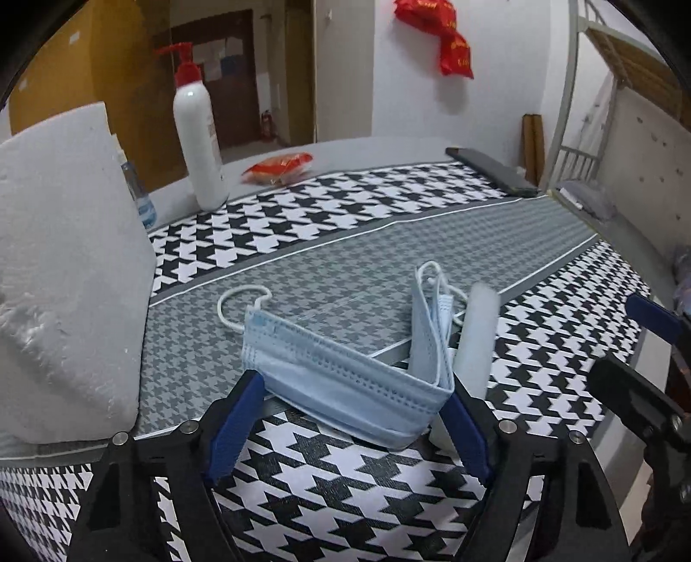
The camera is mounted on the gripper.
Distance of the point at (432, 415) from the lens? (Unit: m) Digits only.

0.094

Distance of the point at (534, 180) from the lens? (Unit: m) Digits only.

1.629

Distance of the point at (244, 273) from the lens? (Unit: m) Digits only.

0.188

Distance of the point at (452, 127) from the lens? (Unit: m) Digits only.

1.242

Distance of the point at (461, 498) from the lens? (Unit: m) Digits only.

0.090

